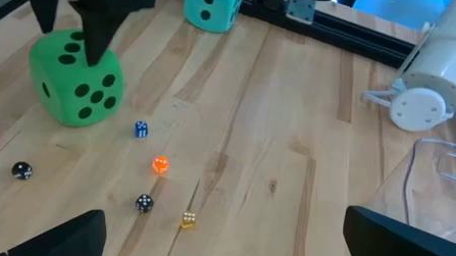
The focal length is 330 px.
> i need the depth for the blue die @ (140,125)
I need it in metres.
~0.395m.
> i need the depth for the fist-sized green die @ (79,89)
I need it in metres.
~0.345m.
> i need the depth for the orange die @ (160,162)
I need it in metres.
~0.370m.
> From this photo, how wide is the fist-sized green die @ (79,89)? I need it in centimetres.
~9.3cm.
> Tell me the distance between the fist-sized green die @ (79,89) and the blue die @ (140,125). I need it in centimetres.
~8.1cm.
